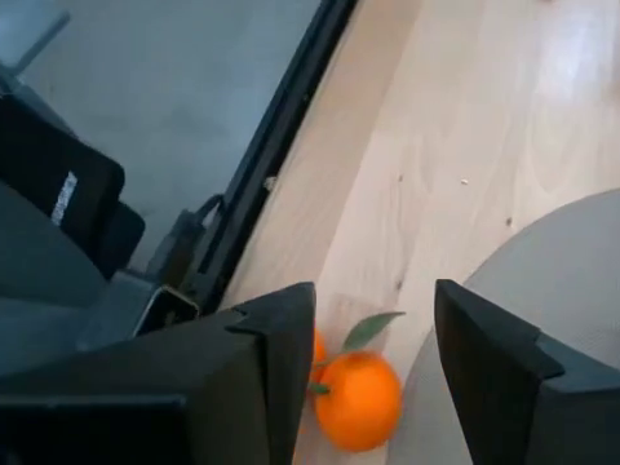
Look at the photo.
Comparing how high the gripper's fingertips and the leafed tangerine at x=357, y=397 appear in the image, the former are higher.
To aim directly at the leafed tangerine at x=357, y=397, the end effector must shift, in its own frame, down.
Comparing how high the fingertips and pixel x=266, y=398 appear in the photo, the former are higher.
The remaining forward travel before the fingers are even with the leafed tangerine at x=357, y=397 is 1.8 in.
